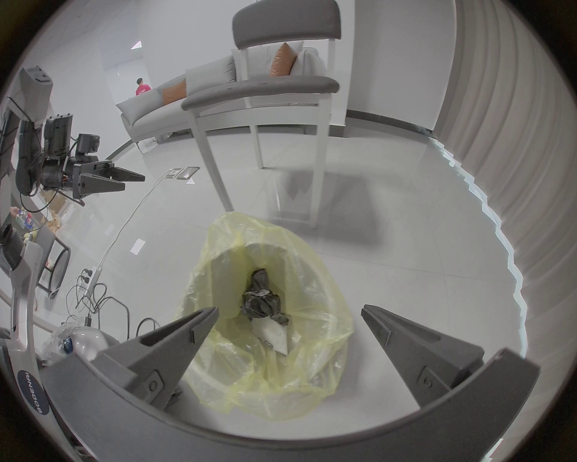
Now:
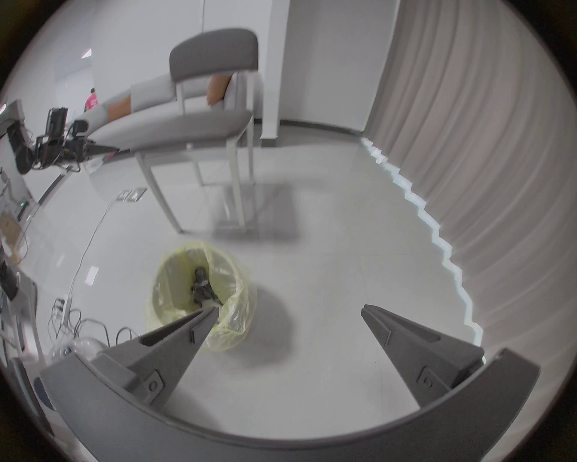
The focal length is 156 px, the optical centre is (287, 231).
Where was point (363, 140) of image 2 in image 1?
[433, 140]
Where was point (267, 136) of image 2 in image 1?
[336, 123]
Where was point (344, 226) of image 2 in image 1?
[428, 236]
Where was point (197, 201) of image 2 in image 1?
[256, 185]
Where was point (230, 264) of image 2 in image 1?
[320, 276]
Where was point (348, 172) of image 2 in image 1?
[425, 173]
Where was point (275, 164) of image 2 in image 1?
[345, 154]
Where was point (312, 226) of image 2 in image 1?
[393, 231]
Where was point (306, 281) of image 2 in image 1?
[386, 301]
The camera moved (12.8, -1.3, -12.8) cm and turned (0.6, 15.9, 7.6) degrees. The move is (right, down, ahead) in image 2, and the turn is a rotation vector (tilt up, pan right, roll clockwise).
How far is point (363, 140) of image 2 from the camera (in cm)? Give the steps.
Match in image 1: (433, 140)
Lens distortion: too large to triangulate
Depth by eye ≈ 174.1 cm
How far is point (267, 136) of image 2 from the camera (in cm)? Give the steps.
Match in image 1: (336, 123)
Lens distortion: too large to triangulate
Depth by eye ≈ 120.1 cm
